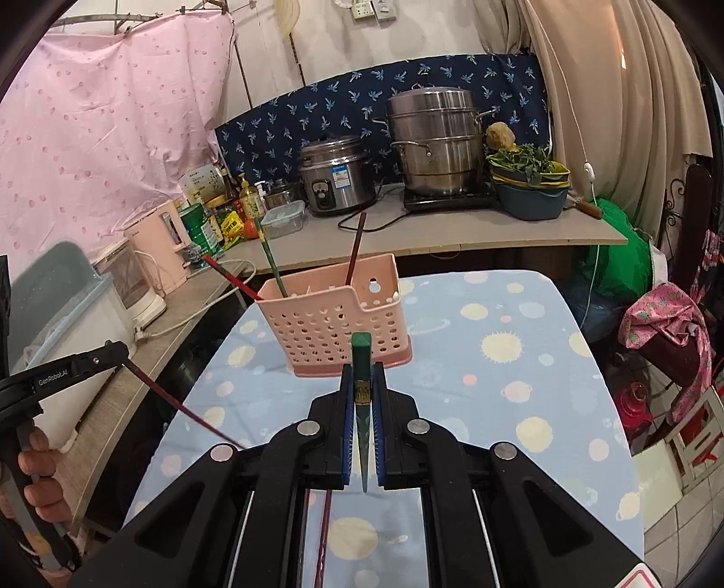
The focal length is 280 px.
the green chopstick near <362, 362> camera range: 10.3 cm
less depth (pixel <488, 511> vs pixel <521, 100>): pixel <488, 511>
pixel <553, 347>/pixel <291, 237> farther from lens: pixel <291, 237>
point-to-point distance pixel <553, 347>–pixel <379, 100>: 102.9 cm
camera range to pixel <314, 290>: 40.1 cm
